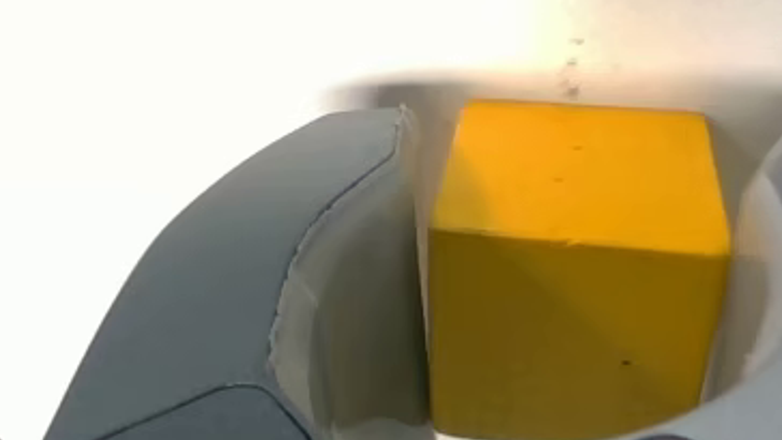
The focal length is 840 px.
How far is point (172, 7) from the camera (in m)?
0.146
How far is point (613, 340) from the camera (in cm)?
11.6
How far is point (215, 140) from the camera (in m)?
0.160
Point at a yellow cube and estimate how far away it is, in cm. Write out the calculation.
Pixel: (576, 269)
Endpoints: (428, 265), (724, 284)
Size in the image = √((724 − 428)² + (284 − 265)²) = 297 px
Physical size ≈ 3.9 cm
Depth = focal length × physical size / size in the image = 840 × 3.9 / 297 = 11.0 cm
